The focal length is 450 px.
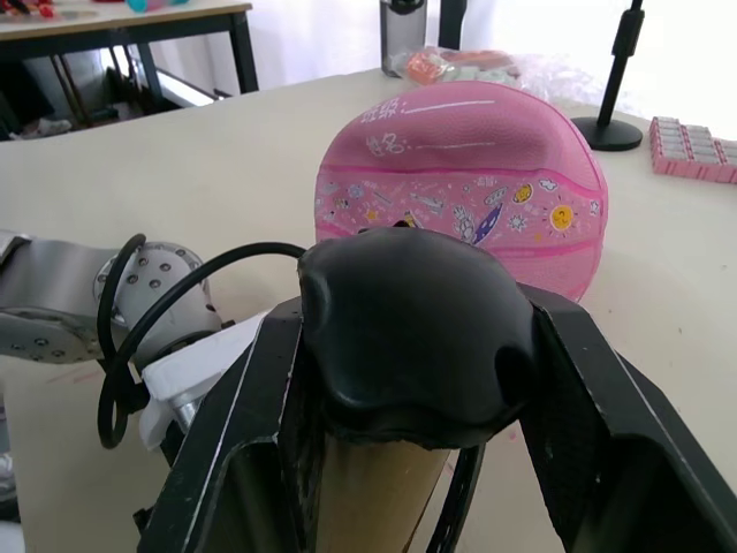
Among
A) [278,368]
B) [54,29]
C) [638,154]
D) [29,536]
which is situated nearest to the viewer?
[278,368]

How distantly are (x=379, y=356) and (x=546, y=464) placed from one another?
34 mm

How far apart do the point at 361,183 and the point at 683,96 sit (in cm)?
68.9

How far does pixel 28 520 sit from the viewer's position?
21.9 centimetres

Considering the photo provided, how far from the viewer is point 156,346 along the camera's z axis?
0.210 m

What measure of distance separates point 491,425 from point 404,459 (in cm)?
2.7

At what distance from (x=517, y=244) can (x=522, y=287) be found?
139mm

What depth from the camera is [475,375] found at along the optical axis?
0.062m

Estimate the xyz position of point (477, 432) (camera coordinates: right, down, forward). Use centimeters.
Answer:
(1.5, 2.1, 6.0)

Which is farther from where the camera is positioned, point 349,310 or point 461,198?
point 461,198

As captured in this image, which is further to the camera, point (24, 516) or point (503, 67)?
point (503, 67)

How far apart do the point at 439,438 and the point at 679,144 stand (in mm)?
620

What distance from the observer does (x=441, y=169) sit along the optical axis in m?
0.247

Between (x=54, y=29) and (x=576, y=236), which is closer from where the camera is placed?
(x=576, y=236)

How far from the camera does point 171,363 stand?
17.9 centimetres

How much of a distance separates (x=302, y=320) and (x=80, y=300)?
0.670 feet

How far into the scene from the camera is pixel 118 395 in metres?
0.196

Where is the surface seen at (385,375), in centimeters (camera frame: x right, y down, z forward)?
(0.3, 1.4, 6.2)

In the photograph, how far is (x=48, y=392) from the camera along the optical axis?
28.1 cm

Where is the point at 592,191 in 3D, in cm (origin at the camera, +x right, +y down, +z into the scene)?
(11.5, -4.2, 22.5)

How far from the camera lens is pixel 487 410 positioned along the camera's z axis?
0.199 ft

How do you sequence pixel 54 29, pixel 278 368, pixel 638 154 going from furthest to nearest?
1. pixel 54 29
2. pixel 638 154
3. pixel 278 368

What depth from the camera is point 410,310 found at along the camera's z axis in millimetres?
65
